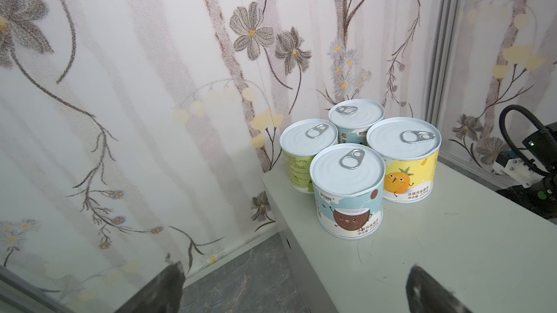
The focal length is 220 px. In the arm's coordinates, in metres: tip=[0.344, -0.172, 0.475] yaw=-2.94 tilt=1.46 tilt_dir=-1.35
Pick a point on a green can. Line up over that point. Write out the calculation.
Green can: at (311, 135)
Where the gripper would land: below the picture
Offset right in the picture ~ 0.017 m
Offset up in the picture ~ 0.199 m
Picture right, in the arm's axes = (cos(yaw), sin(yaw)) = (cos(-2.94), sin(-2.94)) = (-0.980, -0.200)
Picture up, in the arm's axes = (-sin(yaw), cos(yaw)) = (0.200, -0.980)
Move = offset right * picture right + offset up * picture up = 0.017 * (-0.980, -0.200) + 0.199 * (0.200, -0.980) = (0.023, -0.198) m
New position = tip + move = (0.344, -0.172) + (0.023, -0.198) = (0.367, -0.370) m
Distance to move = sqrt(0.023**2 + (-0.198)**2) = 0.199 m
Already lined up (within 0.02 m)? 0.199 >= 0.02, so no
